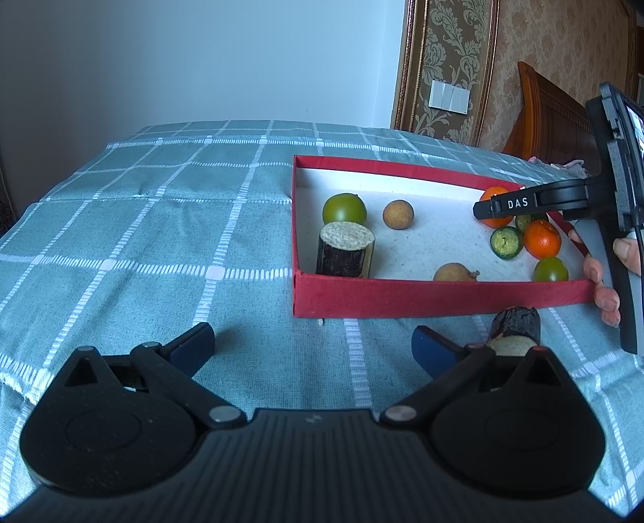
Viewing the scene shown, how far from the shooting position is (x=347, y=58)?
2.345 feet

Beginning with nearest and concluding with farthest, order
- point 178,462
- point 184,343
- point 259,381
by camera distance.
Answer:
point 178,462 → point 184,343 → point 259,381

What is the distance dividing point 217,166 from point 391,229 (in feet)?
0.750

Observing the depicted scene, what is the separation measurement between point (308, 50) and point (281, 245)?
703 millimetres

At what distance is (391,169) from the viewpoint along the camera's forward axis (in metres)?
0.307

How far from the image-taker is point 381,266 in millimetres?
211

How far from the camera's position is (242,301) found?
17.9cm

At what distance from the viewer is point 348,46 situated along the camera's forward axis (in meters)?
0.693

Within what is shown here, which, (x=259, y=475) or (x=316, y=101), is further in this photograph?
(x=316, y=101)

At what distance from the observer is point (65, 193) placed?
278 mm

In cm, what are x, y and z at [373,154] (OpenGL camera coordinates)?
(9.4, 15.6, -44.2)

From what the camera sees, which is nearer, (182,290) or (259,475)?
(259,475)

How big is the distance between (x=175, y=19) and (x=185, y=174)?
567mm

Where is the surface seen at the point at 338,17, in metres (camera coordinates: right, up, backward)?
(0.069, 0.650, -0.632)

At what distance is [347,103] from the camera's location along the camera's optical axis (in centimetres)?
79.7

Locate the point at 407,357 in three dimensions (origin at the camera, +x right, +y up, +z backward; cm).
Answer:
(5.2, -5.7, -15.3)

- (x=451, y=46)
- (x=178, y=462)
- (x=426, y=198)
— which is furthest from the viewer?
(x=451, y=46)

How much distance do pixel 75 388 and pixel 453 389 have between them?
0.101m

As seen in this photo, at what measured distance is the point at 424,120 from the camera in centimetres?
81.8

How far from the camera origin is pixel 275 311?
0.174 metres

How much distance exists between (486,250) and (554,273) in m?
0.073

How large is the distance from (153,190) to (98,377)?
0.266m

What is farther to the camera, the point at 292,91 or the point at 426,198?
the point at 292,91
